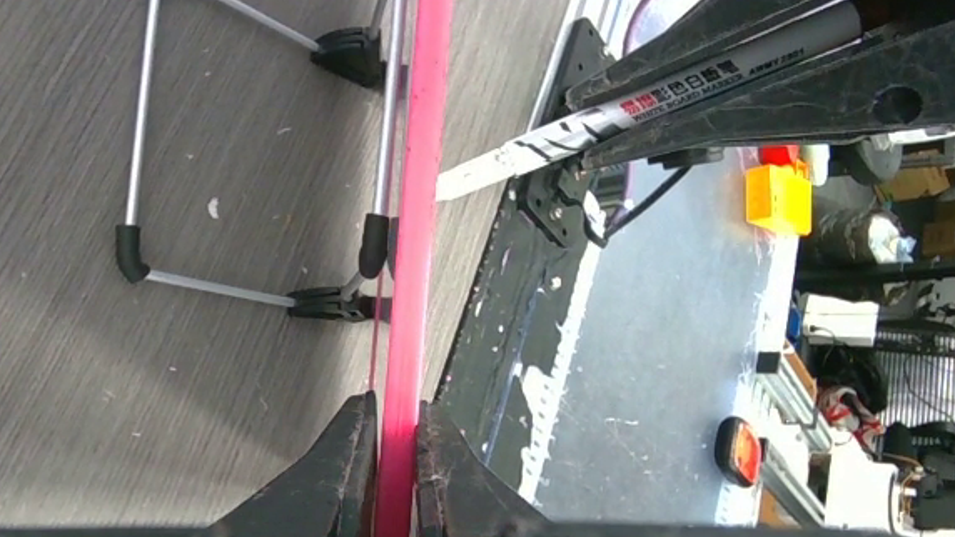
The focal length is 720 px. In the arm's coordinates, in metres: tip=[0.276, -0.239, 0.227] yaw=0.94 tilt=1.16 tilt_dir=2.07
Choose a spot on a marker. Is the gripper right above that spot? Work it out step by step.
Marker: pixel (822, 30)
Where the gripper would land: (44, 408)
Error right in the image ≈ 0.083 m
Error up in the image ≈ 0.090 m
Image right, in the arm's axes = (cos(yaw), sin(yaw)) = (cos(0.94), sin(0.94)) = (0.590, 0.808)
Image up, in the arm's axes = (-sin(yaw), cos(yaw)) = (-0.808, 0.590)
Move = error right × image right + error up × image up = 0.083 × (0.590, 0.808) + 0.090 × (-0.808, 0.590) = (-0.024, 0.120) m
New position = tip + move = (0.276, -0.239) + (-0.024, 0.120) = (0.252, -0.119) m
Distance to move = √((-0.024)² + 0.120²) = 0.122 m
Lined up (within 0.02 m)? 0.122 ≥ 0.02, so no
